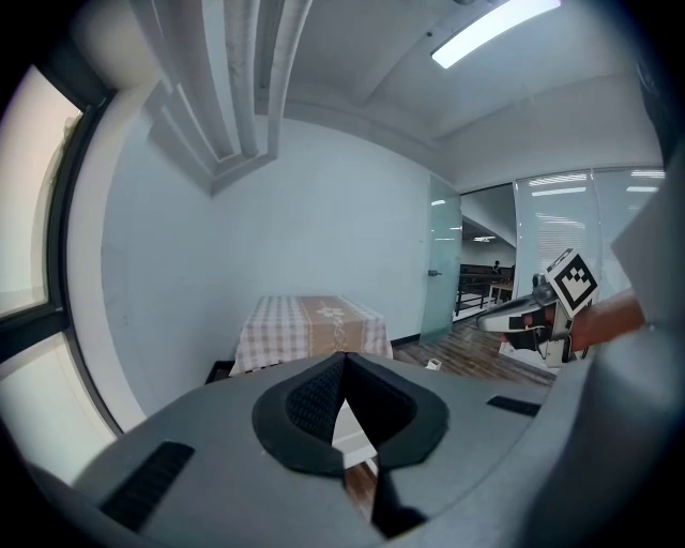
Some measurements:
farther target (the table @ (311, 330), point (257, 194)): Point (257, 194).
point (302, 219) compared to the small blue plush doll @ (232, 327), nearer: Can't see any small blue plush doll.
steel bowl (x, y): No steel bowl visible.
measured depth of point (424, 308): 2.0 m.
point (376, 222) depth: 1.7 m.
